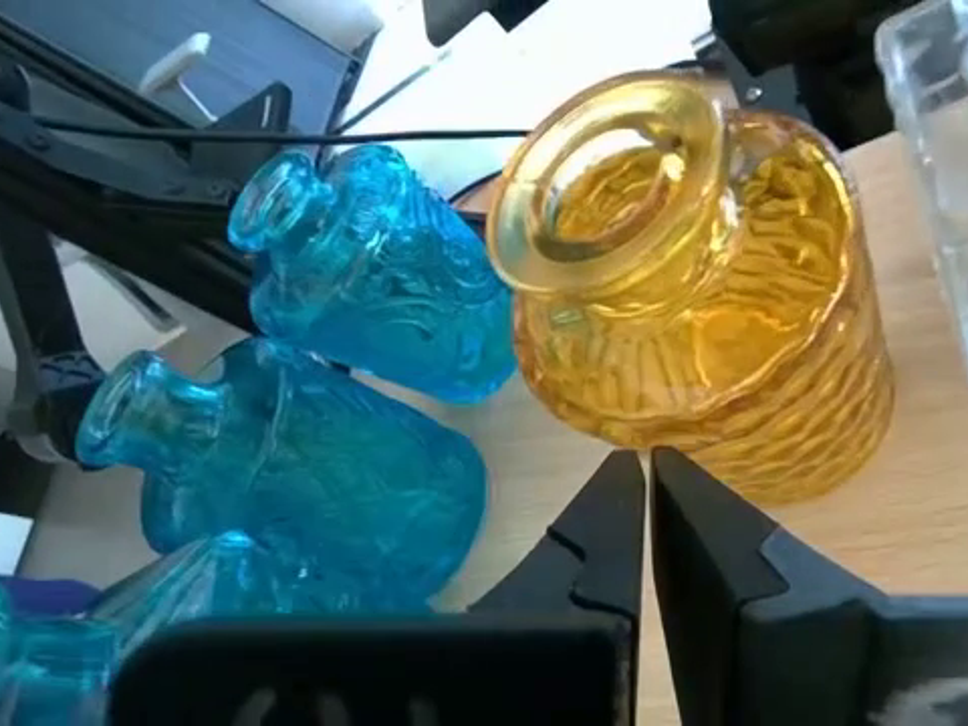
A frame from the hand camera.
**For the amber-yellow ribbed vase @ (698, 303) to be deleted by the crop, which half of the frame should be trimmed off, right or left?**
right

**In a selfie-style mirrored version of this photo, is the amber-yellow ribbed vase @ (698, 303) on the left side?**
yes

